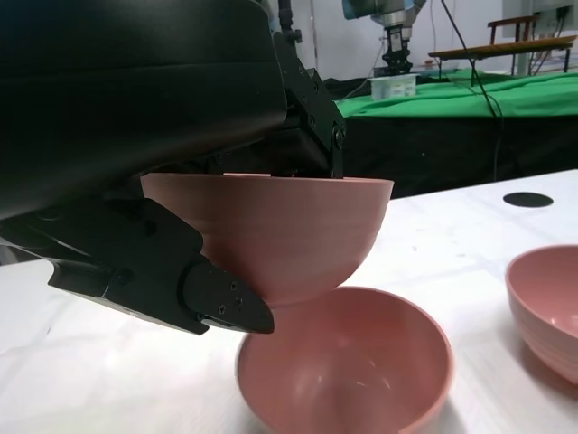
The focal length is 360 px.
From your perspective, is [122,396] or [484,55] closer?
[122,396]

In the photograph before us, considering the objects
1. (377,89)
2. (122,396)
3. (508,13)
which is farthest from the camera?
(508,13)

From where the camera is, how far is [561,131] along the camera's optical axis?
32.57 inches

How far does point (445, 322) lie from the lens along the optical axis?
0.967ft

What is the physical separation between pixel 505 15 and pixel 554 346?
1.61m

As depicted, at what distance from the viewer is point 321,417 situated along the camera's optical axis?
0.719 feet

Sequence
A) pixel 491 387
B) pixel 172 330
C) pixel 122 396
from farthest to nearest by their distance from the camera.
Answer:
1. pixel 172 330
2. pixel 122 396
3. pixel 491 387

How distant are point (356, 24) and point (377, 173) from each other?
130.5 cm

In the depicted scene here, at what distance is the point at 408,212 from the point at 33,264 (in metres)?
0.53

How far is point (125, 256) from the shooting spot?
80 millimetres

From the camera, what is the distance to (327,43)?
1823 millimetres

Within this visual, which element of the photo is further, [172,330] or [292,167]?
[172,330]

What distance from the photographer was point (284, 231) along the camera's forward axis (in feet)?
0.39

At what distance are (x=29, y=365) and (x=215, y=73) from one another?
35.4 cm

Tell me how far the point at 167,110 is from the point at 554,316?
0.32m

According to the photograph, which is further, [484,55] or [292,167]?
[484,55]

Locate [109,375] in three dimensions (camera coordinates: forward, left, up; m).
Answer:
(0.287, 0.149, -0.128)

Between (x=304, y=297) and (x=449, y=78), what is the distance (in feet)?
3.99

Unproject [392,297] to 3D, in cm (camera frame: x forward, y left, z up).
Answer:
(22.9, -6.3, -5.2)

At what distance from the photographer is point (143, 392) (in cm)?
26.6

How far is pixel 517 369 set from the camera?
242mm

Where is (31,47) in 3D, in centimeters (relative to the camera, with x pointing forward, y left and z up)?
(4.6, 3.4, 2.2)

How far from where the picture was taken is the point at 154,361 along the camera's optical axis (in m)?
0.30
